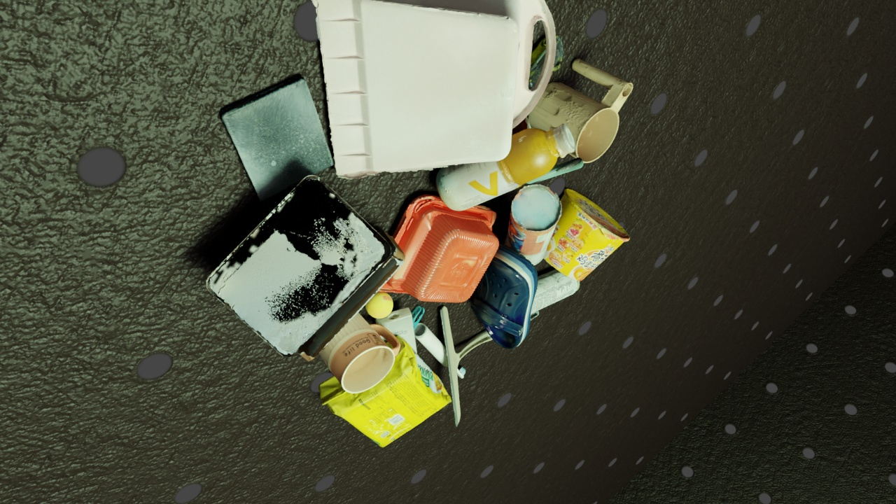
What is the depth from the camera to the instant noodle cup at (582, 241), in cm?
110.3
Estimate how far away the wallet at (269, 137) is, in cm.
70.1
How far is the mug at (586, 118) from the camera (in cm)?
91.9
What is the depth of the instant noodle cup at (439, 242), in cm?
94.3
